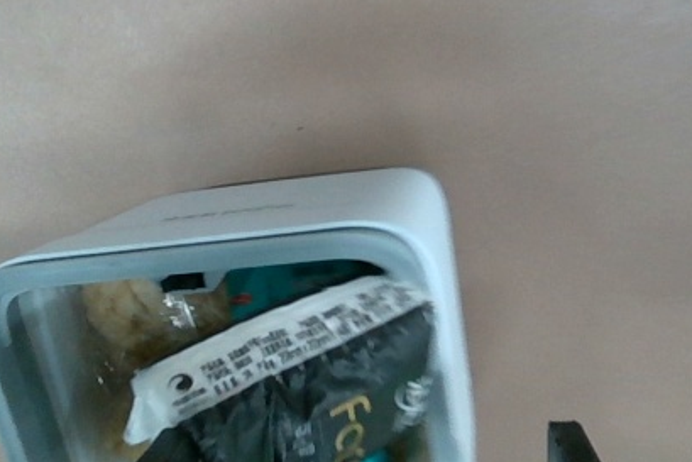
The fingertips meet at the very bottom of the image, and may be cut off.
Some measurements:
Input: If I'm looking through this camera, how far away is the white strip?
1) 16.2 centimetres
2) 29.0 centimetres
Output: 1) 16.2 centimetres
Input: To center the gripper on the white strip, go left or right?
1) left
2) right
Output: 1) left
